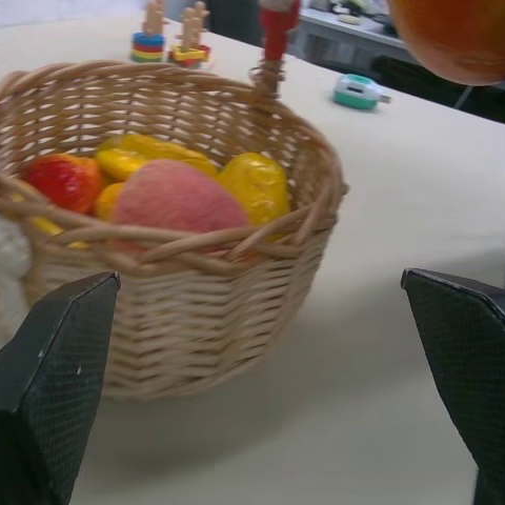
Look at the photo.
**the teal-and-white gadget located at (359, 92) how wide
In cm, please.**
about 4.9cm

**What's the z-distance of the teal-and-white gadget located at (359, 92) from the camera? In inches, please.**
about 23.8in

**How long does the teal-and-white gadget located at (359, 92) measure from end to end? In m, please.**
about 0.088m

